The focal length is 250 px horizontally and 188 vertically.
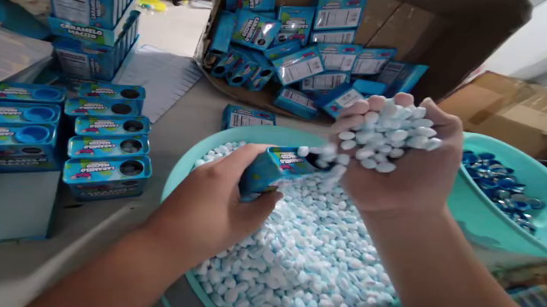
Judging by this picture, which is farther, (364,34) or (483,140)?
(483,140)

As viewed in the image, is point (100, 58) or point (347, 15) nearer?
point (100, 58)

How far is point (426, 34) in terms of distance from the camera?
0.591 metres

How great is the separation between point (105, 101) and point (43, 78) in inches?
6.24

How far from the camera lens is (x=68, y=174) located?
0.201 m

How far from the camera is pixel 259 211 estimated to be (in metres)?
0.212

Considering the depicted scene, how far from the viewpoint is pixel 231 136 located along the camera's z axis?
0.311 metres

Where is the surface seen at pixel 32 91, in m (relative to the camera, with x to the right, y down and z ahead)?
(-0.274, -0.090, 0.218)

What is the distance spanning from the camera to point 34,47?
252mm

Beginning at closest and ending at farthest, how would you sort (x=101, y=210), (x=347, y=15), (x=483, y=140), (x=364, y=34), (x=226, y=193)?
(x=226, y=193), (x=101, y=210), (x=347, y=15), (x=364, y=34), (x=483, y=140)

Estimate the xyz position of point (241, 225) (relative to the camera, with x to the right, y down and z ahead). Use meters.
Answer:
(-0.025, 0.070, 0.192)

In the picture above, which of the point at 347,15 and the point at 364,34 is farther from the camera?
the point at 364,34

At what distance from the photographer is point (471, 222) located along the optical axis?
0.541m

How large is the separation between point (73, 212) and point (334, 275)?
0.303 meters

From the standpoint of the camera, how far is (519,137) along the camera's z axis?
1.330m

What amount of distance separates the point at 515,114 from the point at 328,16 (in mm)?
1197

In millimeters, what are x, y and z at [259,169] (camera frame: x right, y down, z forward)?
(-13, 17, 208)

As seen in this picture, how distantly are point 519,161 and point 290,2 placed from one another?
66.3cm

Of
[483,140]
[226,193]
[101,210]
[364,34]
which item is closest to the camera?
[226,193]

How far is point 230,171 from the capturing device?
195mm

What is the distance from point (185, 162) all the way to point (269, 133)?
0.420 feet

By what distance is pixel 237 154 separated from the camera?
207 millimetres

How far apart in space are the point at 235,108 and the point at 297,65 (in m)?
0.186
